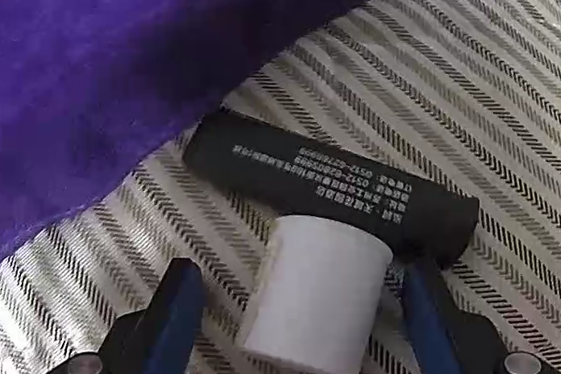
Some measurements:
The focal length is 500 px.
Looking at the picture, what's the actual width of the small white cylinder at [312, 310], in cm? Answer in a sentence. -> The small white cylinder at [312, 310] is approximately 2.7 centimetres in width.
How far away does the small white cylinder at [312, 310] sit from the point where this was shot, in cm? Answer in a sentence. -> The small white cylinder at [312, 310] is at a depth of 9.8 centimetres.
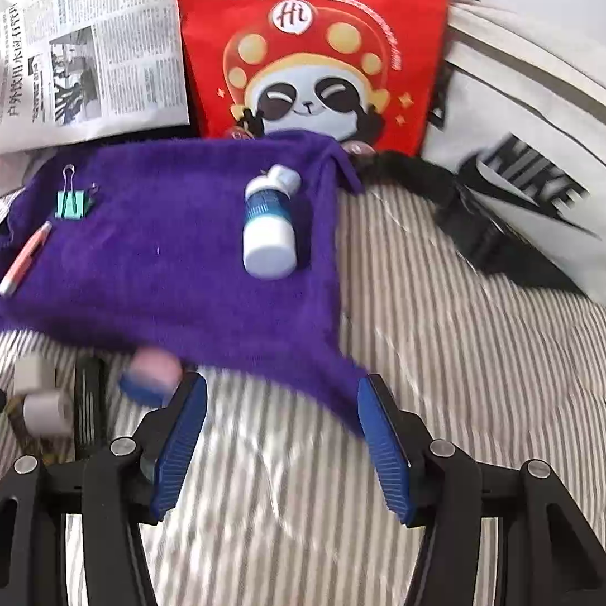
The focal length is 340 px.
How far away does the purple towel at [149, 270] sit from the point where this was shot, in cm? Answer in a sentence. -> The purple towel at [149, 270] is at a depth of 25.6 centimetres.
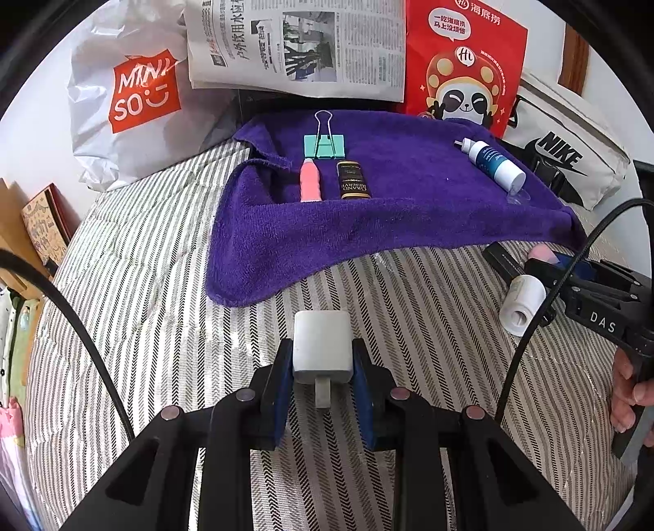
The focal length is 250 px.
How far away does the purple towel at [271, 240] sit from the point where this was shot, in cm? Answer in a sentence. -> The purple towel at [271, 240] is at a depth of 13.7 centimetres.
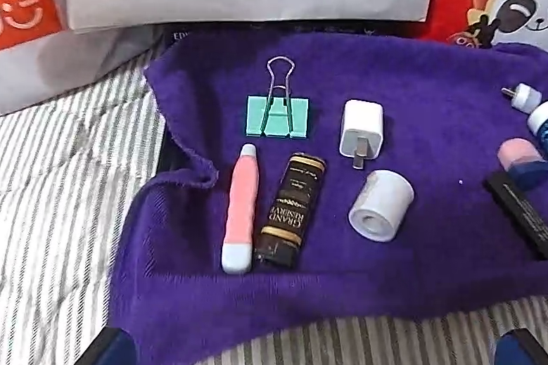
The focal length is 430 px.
How far away does the pink pen at [246, 175] sit from the point where this was shot, in cm? Answer in a sentence. -> The pink pen at [246, 175] is at a depth of 25.9 centimetres.
